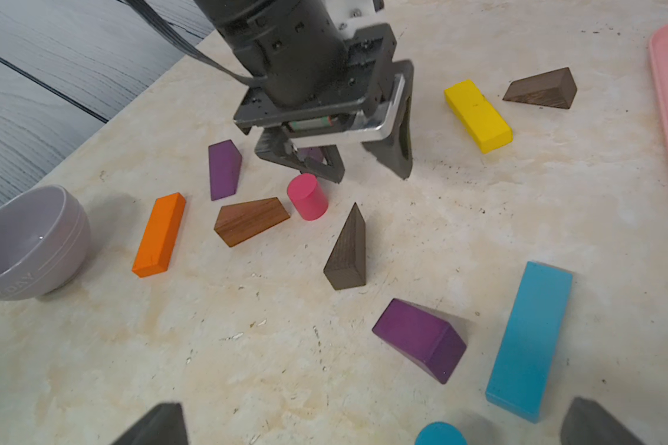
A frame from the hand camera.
(1) Tell me which way, left or right, the TCP should go for the orange bar.
Solution: left
(2) Determine how far the end effector tips are from the pink cylinder. (in centimetres) Digits only.
Solution: 27.2
(3) How far is the orange bar in front of your fingers, counting only the gripper's forward direction? (in centimetres) Digits only.
Solution: 25.0
